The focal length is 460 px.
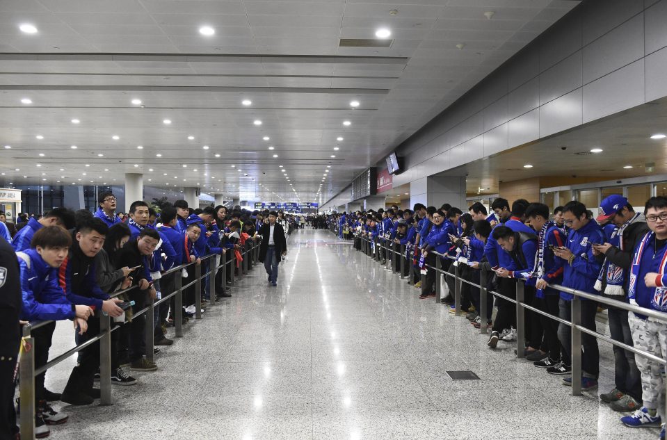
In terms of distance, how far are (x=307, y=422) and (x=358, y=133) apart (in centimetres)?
1355

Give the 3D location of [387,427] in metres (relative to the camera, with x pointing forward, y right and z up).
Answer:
(3.43, 0.40, -1.53)

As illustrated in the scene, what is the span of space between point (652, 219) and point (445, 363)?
2.54 metres

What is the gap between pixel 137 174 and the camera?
96.9ft

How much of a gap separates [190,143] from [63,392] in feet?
50.3

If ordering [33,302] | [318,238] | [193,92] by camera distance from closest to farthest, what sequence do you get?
1. [33,302]
2. [193,92]
3. [318,238]

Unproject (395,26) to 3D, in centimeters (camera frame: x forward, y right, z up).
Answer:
(711, 95, 296)

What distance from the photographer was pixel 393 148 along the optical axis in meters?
20.4

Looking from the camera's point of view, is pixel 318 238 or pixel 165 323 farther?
pixel 318 238

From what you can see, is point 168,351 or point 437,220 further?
point 437,220

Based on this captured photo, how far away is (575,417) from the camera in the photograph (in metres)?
3.60

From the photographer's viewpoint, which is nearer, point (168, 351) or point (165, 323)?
point (168, 351)

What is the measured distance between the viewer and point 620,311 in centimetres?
383

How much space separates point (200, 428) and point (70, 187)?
49.8 meters

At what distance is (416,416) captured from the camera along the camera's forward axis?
361 centimetres

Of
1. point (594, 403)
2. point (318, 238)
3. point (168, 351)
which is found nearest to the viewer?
point (594, 403)

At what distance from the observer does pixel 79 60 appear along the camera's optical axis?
8461mm

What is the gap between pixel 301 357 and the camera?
5164 millimetres

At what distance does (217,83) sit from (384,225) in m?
7.38

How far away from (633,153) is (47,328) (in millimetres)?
11956

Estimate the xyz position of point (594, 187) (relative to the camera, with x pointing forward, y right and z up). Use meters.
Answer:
(12.42, 6.98, 0.87)

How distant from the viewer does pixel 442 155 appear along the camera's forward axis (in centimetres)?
1425

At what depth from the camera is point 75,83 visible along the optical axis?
32.9ft
